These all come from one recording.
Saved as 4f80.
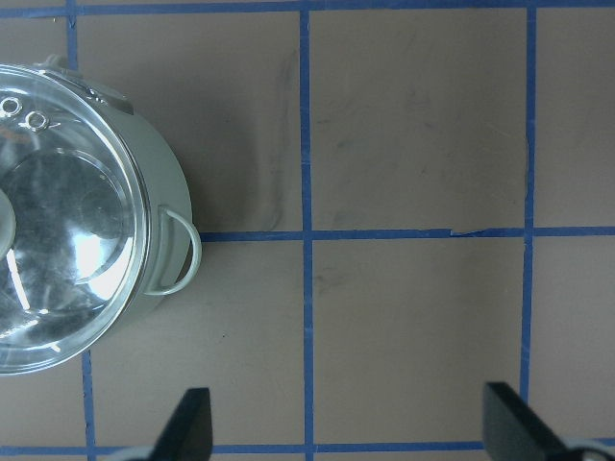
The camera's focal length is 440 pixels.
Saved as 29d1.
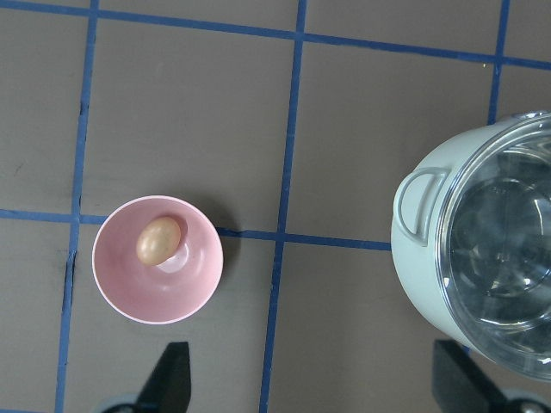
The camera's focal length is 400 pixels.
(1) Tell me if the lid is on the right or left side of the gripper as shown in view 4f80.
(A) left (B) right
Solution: A
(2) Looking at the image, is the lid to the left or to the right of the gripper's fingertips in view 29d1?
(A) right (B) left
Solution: A
